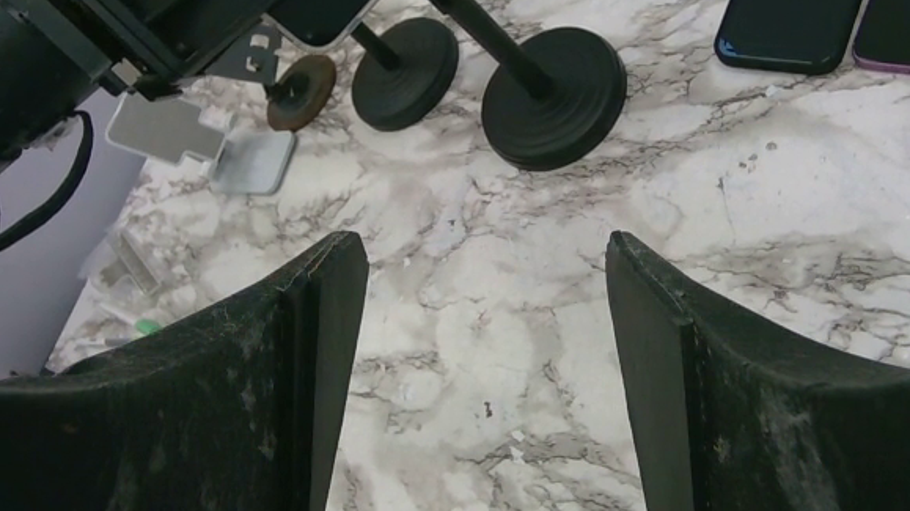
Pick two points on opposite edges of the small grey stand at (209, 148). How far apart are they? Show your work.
Real span ~ 15.4 cm
Endpoints: (114, 119), (283, 171)
Span in pixels = sqrt((283 - 114)**2 + (171 - 119)**2) = 177 px
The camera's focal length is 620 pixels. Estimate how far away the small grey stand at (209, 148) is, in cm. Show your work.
Depth = focal length * real span / span in pixels = 620 * 15.4 / 177 = 53.9 cm
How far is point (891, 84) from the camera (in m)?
0.335
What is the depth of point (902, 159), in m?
0.316
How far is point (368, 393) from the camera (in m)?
0.431
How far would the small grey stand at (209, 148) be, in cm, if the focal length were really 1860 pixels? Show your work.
Depth = focal length * real span / span in pixels = 1860 * 15.4 / 177 = 161.8 cm
